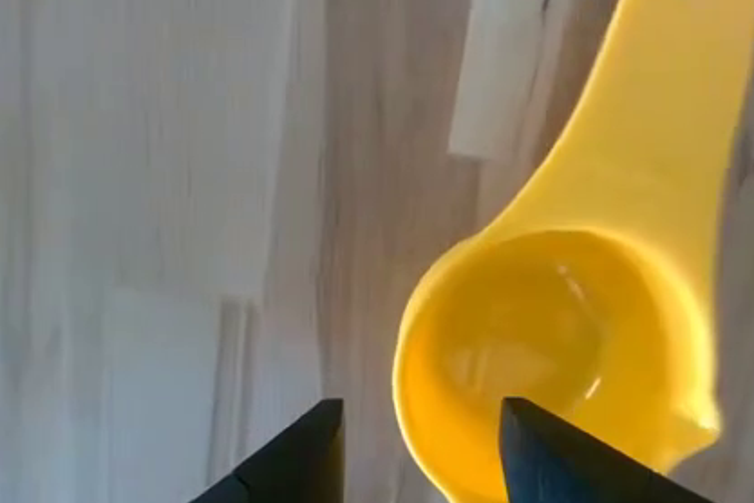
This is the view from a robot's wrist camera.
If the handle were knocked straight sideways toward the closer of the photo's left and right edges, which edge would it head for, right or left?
right
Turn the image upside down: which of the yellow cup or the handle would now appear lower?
the handle
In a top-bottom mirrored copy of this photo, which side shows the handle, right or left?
right
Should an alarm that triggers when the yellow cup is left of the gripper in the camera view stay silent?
yes
